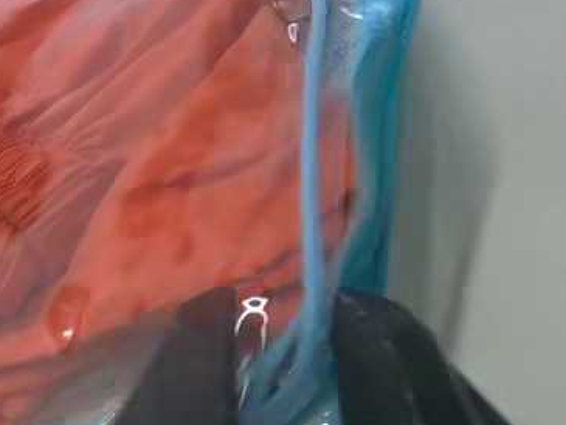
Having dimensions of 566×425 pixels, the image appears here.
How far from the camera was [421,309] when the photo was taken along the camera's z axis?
0.444 ft

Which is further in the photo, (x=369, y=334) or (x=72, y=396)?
(x=72, y=396)

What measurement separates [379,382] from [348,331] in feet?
0.03

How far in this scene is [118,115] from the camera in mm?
151

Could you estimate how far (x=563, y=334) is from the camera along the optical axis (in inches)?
4.97

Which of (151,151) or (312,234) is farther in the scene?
(151,151)

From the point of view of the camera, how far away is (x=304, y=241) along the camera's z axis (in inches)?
3.95

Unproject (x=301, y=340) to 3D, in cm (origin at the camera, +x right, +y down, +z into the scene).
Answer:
(0.2, 1.9, 9.1)

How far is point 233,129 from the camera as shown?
0.440ft

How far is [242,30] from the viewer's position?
0.15 metres

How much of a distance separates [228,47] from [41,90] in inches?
2.29

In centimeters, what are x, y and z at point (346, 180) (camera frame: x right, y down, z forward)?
(1.1, -0.5, 11.3)

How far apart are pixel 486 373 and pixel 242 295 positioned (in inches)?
2.12

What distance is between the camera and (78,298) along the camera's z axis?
124 millimetres

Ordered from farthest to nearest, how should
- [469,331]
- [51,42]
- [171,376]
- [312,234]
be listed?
[51,42] > [469,331] > [312,234] > [171,376]

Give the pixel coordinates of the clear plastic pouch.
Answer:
(315, 222)

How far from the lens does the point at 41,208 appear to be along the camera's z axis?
14.1 cm

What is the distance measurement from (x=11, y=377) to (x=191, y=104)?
0.07m
